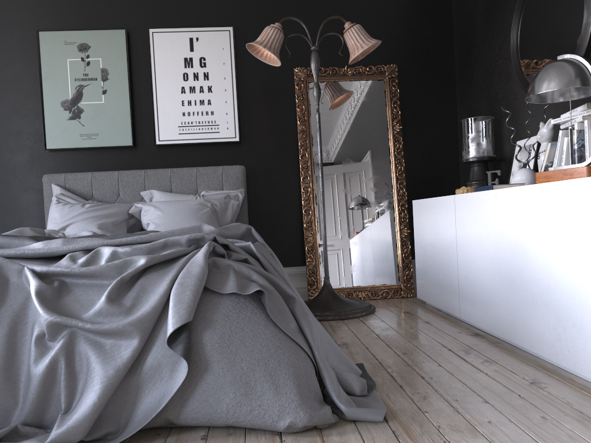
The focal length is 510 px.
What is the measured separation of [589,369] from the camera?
7.02 feet

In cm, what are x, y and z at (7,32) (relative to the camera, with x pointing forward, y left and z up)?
(461, 259, 180)

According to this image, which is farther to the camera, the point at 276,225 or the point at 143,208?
the point at 276,225

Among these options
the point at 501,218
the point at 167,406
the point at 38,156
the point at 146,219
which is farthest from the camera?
the point at 38,156

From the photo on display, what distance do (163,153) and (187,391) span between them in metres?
3.23

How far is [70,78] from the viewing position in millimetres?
4610

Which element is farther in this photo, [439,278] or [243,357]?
[439,278]

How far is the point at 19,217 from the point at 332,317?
3002mm

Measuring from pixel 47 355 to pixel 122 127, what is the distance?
10.3 ft

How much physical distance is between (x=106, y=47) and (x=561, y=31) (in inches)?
145

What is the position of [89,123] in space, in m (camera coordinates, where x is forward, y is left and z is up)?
(4.63, 1.86, 0.98)

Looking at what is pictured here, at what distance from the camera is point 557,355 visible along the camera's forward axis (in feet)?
7.77

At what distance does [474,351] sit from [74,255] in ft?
6.93

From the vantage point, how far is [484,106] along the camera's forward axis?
438 centimetres

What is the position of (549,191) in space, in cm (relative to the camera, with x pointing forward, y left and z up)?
(236, -117, 18)

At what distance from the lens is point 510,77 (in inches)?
154

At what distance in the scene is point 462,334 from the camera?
10.5 feet

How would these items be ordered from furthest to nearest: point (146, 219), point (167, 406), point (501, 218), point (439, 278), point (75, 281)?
point (146, 219), point (439, 278), point (501, 218), point (75, 281), point (167, 406)

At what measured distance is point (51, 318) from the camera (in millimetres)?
1904

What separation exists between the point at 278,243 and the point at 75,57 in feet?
8.15

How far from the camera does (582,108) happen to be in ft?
8.43

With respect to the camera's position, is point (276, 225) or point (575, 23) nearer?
point (575, 23)

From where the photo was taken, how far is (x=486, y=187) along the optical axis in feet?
9.87
